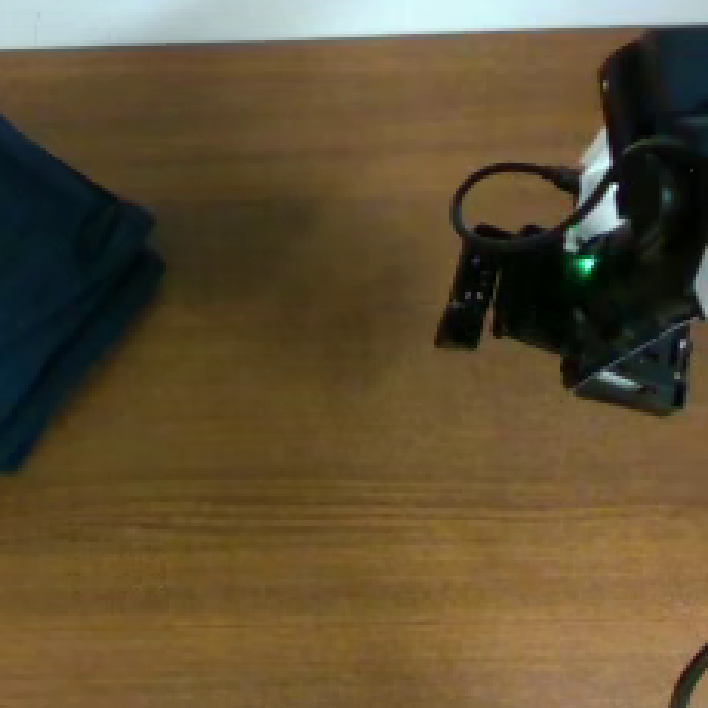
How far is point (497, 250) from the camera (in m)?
0.768
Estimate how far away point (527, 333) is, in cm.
73.7
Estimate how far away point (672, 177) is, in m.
0.588
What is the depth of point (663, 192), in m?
0.588
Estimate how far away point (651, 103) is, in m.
0.668
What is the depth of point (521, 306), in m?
0.740
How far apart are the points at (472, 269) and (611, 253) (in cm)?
8.7
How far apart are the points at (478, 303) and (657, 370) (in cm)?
10.2
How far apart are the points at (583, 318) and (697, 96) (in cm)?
12.4
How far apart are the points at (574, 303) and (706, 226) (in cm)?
14.7
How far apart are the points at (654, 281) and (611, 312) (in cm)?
3.9
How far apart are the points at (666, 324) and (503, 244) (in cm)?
11.0
